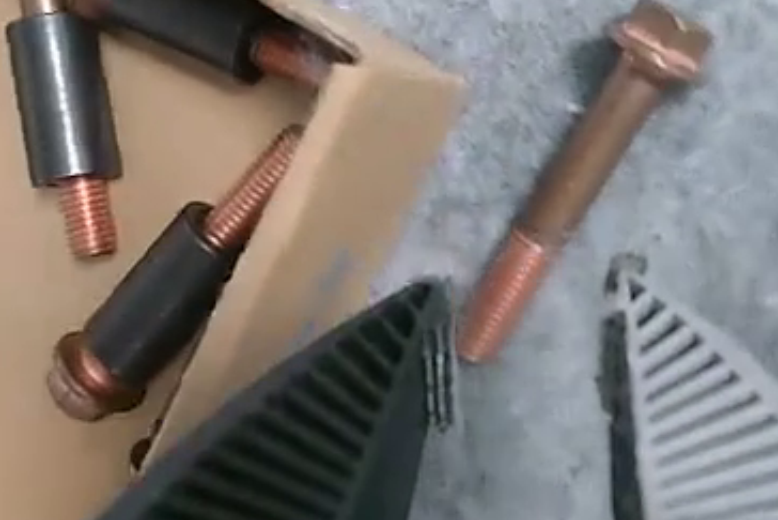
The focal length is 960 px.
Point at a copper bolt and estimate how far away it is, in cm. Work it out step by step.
Pixel: (663, 43)
Opposite edges: (494, 356), (675, 13)
Size in pixels = sqrt((675 - 494)^2 + (356 - 13)^2) = 388 px
Real size: about 7.2 cm
Depth = focal length * real size / size in pixels = 960 * 7.2 / 388 = 17.8 cm
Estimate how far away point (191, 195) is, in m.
0.20
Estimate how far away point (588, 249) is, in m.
0.18
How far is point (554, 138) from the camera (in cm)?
18.1
